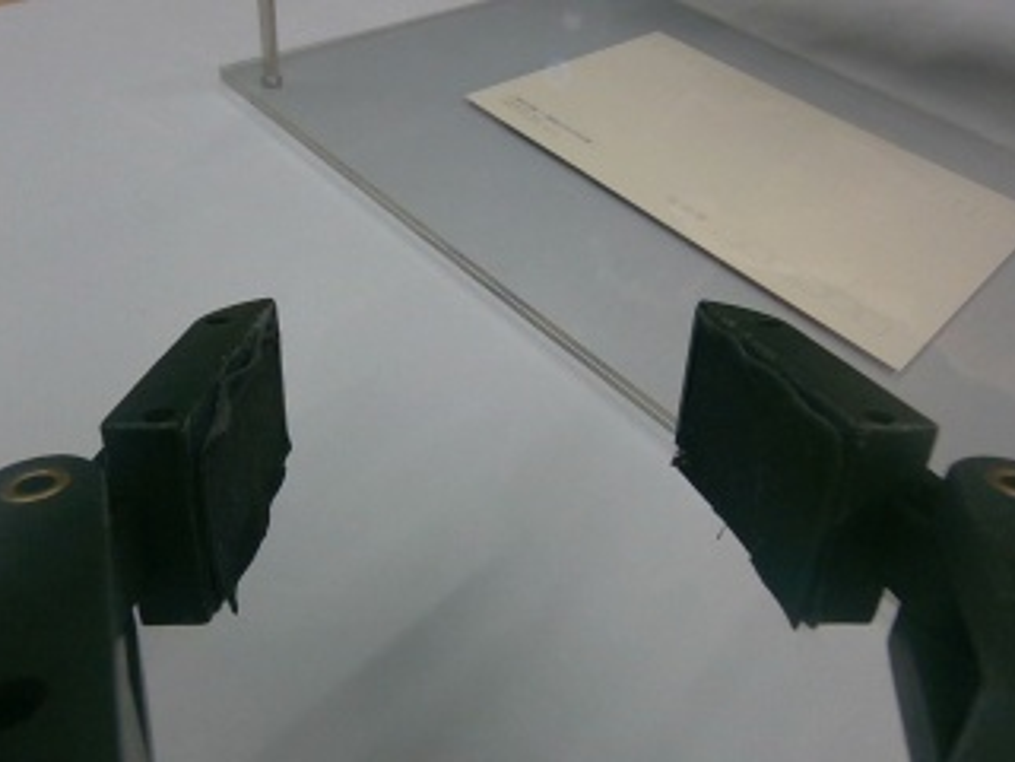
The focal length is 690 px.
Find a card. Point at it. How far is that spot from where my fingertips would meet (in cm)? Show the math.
Where the fingertips would meet: at (471, 351), depth: about 10.8 cm
Card: at (756, 176), depth: about 26.2 cm
Forward = object depth - fingertip depth = 26.2 - 10.8 = 15.4 cm
Right of the fingertips: about 11.6 cm
Down from the fingertips: about -7.4 cm
Distance = sqrt(forward^2 + right^2 + down^2) = sqrt(15.4^2 + 11.6^2 + (-7.4)^2) = 20.7 cm
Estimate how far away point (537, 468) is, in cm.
16.4
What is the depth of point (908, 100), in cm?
32.2
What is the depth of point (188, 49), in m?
0.291
